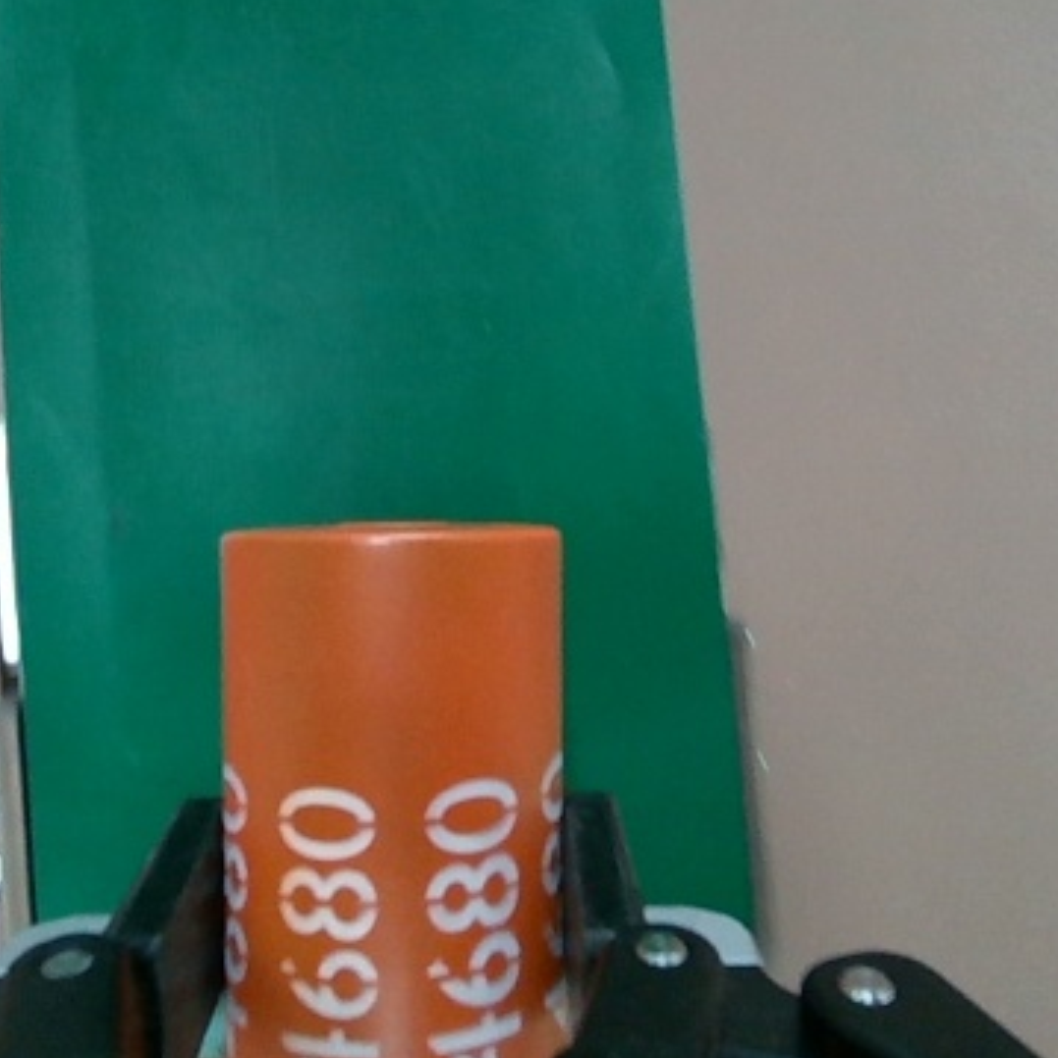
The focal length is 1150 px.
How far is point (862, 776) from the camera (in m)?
0.330
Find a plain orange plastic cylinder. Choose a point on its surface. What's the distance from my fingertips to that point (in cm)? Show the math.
Where the fingertips would meet: at (397, 857), depth ≈ 16.4 cm
Plain orange plastic cylinder: at (390, 649), depth ≈ 12.5 cm
Ahead = object depth − fingertip depth = 12.5 − 16.4 = -3.9 cm
Right of the fingertips ≈ 0.2 cm
Down from the fingertips ≈ -3.8 cm
Distance = √(ahead² + right² + down²) = √((-3.9)² + 0.2² + (-3.8)²) = 5.4 cm
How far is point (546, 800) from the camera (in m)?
0.137
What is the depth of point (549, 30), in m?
0.257
